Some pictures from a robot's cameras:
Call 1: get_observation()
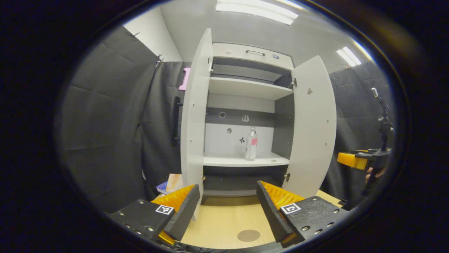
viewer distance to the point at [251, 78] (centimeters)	79
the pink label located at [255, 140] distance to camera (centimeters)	58
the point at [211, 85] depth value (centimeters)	61
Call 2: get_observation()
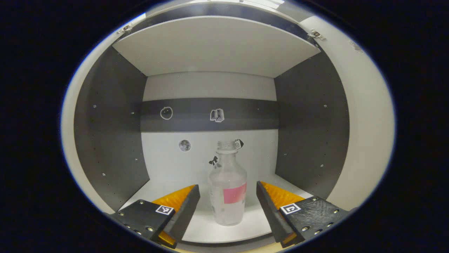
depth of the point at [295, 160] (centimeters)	29
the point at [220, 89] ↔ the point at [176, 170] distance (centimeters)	34
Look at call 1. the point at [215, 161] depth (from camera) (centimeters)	53
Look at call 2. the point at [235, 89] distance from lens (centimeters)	36
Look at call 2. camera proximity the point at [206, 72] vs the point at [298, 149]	point at [298, 149]
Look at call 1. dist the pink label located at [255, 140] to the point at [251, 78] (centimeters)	57
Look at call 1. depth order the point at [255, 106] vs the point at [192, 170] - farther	point at [255, 106]
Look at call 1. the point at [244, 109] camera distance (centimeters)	79
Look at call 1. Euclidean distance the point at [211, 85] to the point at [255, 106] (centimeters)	38
